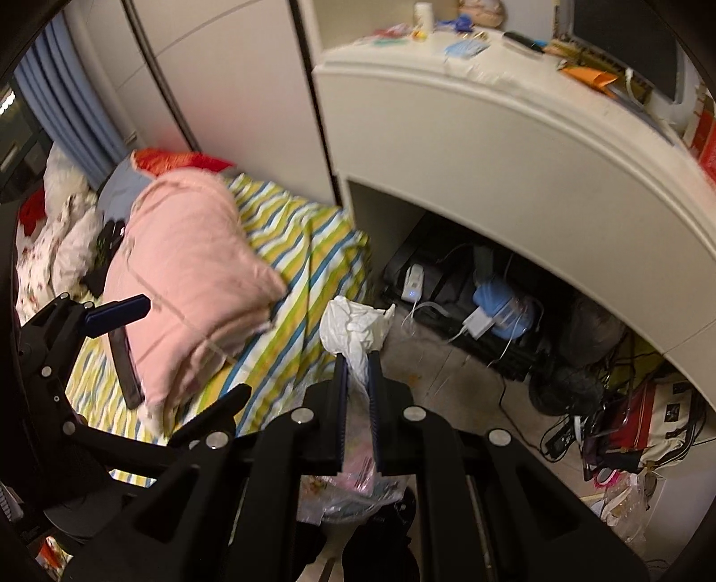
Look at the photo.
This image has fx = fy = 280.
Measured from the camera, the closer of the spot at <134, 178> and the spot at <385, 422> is the spot at <385, 422>.
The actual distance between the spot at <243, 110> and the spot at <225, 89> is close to 7.4 cm.
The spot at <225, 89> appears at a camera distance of 42.2 cm.
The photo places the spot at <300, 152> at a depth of 49.5 cm.
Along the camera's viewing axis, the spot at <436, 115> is 21.7 cm out.
